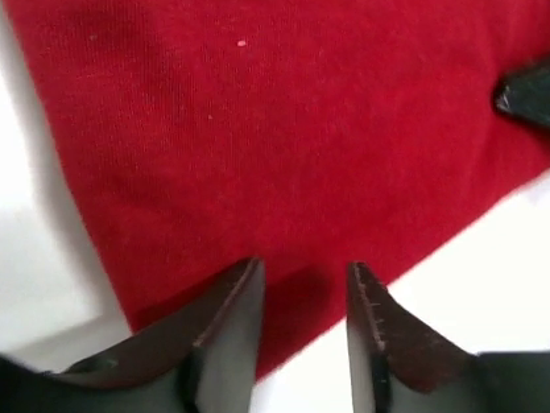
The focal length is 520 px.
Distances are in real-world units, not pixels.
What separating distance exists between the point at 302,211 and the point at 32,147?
3.02 inches

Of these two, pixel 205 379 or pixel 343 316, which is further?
pixel 343 316

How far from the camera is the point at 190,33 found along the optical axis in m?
0.128

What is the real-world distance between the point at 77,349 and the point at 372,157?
0.105 m

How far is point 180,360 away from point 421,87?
14.0 cm

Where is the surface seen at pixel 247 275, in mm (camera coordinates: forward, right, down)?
(130, -7, 17)

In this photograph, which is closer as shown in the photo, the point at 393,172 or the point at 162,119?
the point at 162,119

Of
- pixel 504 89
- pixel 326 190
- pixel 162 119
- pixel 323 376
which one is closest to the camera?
pixel 162 119

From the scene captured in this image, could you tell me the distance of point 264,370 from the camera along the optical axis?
0.163m

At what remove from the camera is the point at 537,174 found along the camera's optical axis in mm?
251

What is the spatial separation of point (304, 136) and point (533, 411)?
0.129m

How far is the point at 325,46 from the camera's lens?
0.154 metres

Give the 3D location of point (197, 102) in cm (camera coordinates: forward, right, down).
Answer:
(13.3, -1.9, -2.6)

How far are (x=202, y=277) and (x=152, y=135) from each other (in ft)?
0.131

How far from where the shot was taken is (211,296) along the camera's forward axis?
0.113m

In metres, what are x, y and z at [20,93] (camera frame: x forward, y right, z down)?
(0.112, -0.053, -0.023)

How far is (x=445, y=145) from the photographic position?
0.642ft

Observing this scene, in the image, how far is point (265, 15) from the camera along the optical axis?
14.1cm

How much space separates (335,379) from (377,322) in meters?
0.103

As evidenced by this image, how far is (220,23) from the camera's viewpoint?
5.24 inches

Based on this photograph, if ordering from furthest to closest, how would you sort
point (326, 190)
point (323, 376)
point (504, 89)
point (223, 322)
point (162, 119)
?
point (504, 89), point (323, 376), point (326, 190), point (162, 119), point (223, 322)

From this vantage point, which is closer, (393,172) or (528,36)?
(393,172)

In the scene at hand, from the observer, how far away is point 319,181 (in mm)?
162
